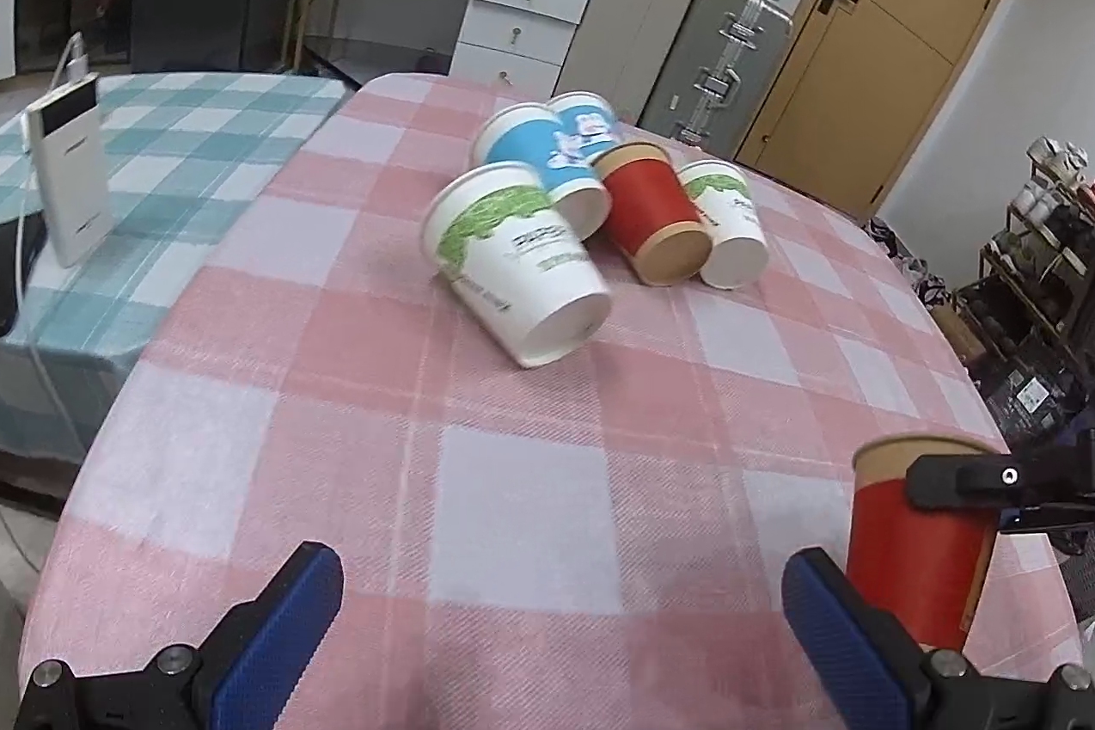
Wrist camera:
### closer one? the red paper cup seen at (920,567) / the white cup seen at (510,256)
the red paper cup

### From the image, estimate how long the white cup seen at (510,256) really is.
10.4 cm

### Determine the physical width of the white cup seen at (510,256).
6.2 cm

